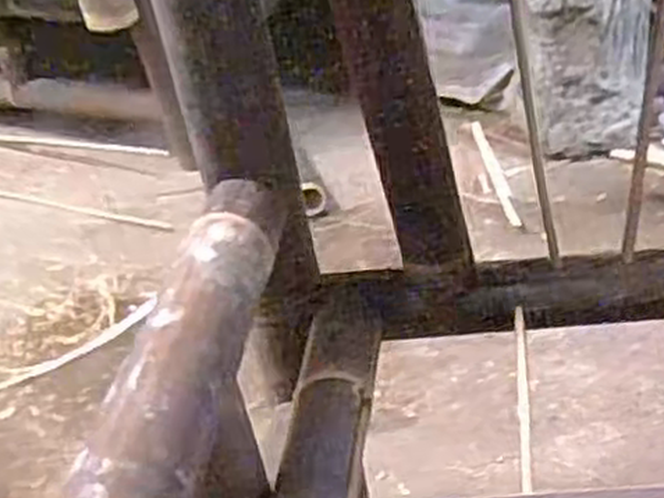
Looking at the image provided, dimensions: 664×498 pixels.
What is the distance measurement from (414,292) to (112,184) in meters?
1.220

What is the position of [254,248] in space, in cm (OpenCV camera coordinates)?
(-5.3, 0.1, 69.9)

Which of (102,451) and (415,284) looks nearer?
(102,451)

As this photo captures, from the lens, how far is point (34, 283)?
64.02 inches

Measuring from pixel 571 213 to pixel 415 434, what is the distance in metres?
0.551

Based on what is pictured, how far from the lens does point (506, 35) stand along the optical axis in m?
1.733

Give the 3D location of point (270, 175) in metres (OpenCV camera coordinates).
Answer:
(-0.046, -0.058, 0.780)

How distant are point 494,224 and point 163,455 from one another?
3.547 feet

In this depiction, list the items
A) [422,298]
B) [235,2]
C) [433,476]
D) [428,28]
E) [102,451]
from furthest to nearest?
[428,28] → [433,476] → [422,298] → [235,2] → [102,451]

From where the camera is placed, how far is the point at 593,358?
3.999ft

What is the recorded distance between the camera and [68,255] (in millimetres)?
1678

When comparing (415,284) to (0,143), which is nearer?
(415,284)

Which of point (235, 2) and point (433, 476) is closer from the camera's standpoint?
point (235, 2)

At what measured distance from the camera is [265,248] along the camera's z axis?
0.708m

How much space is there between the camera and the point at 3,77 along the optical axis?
80.13 inches

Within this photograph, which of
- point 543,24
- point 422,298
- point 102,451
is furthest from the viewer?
point 543,24

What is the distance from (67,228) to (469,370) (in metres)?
0.847

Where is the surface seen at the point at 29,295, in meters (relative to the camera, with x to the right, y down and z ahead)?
(-0.469, 0.080, 1.598)

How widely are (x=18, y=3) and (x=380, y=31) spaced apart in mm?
1237

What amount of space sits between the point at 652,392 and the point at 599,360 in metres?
0.106

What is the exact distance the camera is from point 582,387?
1165mm

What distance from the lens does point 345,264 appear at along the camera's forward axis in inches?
59.71

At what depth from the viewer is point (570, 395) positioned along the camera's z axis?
1154mm
